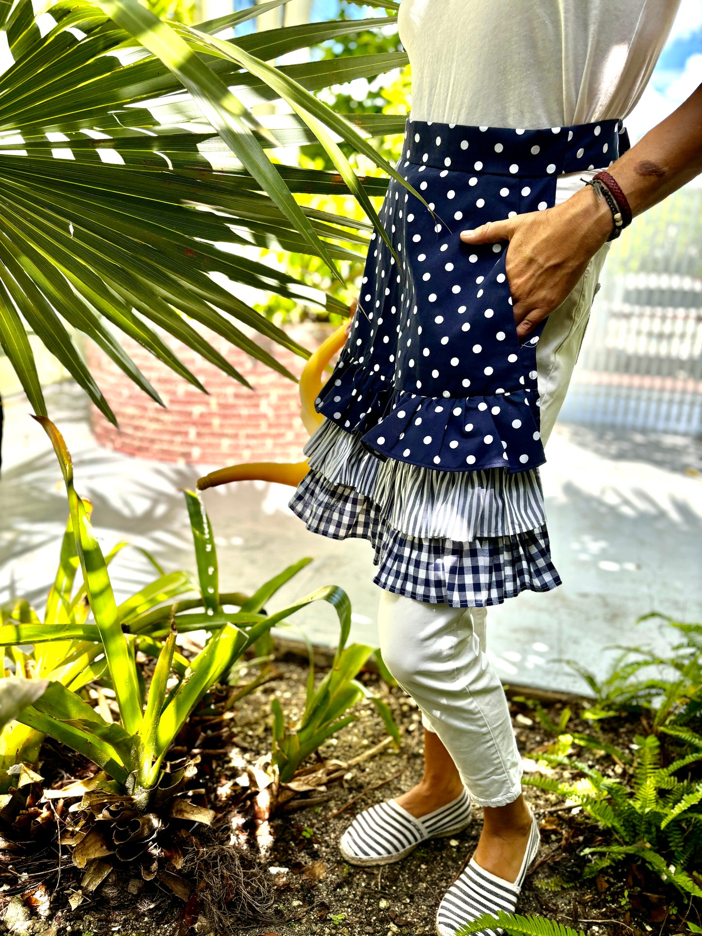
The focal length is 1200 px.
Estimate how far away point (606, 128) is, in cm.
129.4
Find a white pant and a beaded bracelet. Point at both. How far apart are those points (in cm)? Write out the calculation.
White pant: pixel (458, 633), depth ≈ 137.6 cm
Beaded bracelet: pixel (612, 201), depth ≈ 123.0 cm
Difference across the image ≈ 48.4 cm
Depth difference = 137.6 - 123.0 = 14.6 cm
Straight-line distance = √(difference across the image² + depth difference²) = √(48.4² + 14.6²) = 50.6 cm
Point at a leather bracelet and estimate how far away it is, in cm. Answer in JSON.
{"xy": [610, 203], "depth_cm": 123.1}
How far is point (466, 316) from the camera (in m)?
1.293
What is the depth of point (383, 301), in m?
1.436
